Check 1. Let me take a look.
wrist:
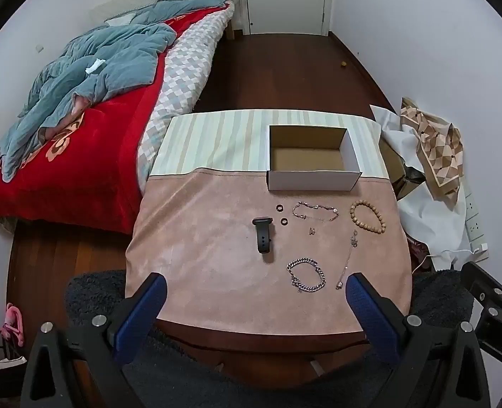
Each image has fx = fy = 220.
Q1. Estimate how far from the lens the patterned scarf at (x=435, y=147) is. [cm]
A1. 65.1 cm

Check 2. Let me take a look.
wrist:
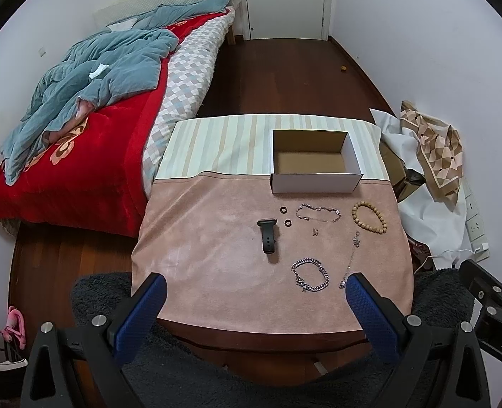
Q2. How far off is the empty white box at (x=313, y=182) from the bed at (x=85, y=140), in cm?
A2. 69.3 cm

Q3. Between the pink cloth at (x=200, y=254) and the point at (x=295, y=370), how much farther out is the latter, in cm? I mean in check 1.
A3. 23.0 cm

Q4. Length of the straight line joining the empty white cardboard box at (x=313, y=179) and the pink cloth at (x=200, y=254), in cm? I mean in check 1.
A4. 25.6 cm

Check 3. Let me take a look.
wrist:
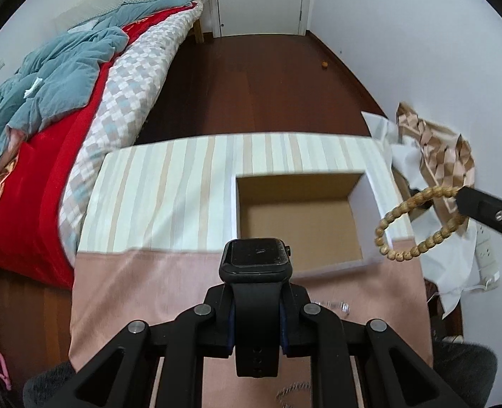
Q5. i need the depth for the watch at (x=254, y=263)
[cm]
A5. 9.8 cm

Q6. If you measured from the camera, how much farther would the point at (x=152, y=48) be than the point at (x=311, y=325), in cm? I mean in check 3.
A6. 54.9 cm

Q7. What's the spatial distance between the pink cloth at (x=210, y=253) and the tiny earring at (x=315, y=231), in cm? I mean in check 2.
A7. 20.6 cm

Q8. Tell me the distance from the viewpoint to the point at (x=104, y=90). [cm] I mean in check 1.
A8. 60.3 cm

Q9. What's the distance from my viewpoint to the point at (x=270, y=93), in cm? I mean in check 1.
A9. 128.8 cm

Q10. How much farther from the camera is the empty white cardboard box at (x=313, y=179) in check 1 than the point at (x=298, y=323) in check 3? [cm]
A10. 33.3 cm

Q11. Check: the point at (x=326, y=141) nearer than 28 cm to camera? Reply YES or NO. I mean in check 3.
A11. NO

